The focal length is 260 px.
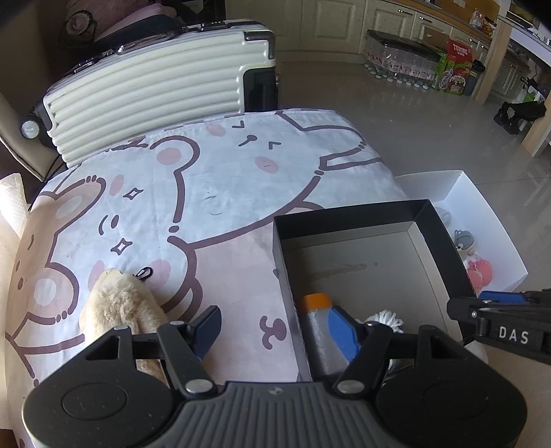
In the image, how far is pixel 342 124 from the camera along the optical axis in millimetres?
462

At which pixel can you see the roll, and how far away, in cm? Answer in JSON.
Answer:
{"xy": [322, 331], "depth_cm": 23.0}

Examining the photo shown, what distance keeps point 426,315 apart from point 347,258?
4.96 inches

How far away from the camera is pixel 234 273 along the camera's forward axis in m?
0.301

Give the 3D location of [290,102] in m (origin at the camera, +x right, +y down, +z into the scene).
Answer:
(0.056, -0.555, 0.838)

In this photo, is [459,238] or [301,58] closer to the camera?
[459,238]

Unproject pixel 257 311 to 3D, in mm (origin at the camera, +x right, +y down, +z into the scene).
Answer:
(-19, 64, 279)

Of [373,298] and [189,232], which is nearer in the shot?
[373,298]

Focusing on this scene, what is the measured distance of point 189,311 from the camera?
277mm

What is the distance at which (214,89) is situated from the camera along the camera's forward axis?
40.9 cm

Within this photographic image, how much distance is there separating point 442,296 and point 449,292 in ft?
0.054

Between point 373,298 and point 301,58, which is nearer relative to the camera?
point 373,298

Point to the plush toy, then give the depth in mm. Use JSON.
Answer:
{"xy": [118, 306], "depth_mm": 205}

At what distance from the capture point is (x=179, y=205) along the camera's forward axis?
352 mm

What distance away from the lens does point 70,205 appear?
0.363 metres

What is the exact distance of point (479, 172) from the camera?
703 mm

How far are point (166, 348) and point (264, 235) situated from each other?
25.6 centimetres

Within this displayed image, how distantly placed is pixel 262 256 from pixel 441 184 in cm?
51.7

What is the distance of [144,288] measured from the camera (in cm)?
24.0
